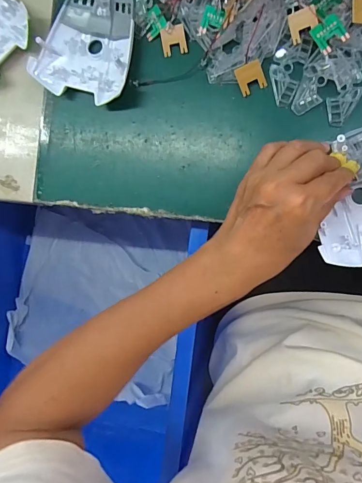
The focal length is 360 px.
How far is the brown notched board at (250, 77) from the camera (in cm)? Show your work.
Edges: (252, 60), (263, 88)
True size ≈ 2.8 cm
Size in pixels = √((263 - 252)² + (88 - 60)²) = 30 px
Depth = focal length × true size / size in pixels = 360 × 2.8 / 30 = 33.6 cm
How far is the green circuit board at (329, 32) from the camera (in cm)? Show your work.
Edges: (315, 44), (342, 23)
True size ≈ 2.9 cm
Size in pixels = √((342 - 315)² + (44 - 23)²) = 34 px
Depth = focal length × true size / size in pixels = 360 × 2.9 / 34 = 30.7 cm
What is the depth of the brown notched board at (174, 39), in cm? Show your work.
Edges: (177, 24), (183, 54)
True size ≈ 3.0 cm
Size in pixels = √((183 - 177)² + (54 - 24)²) = 31 px
Depth = focal length × true size / size in pixels = 360 × 3.0 / 31 = 34.8 cm
